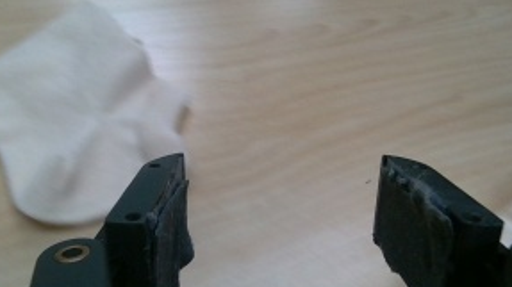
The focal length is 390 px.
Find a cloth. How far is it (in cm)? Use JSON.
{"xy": [72, 104], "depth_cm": 17.6}
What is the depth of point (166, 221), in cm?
8.0
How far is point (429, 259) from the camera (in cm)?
8.0
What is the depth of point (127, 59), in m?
0.189
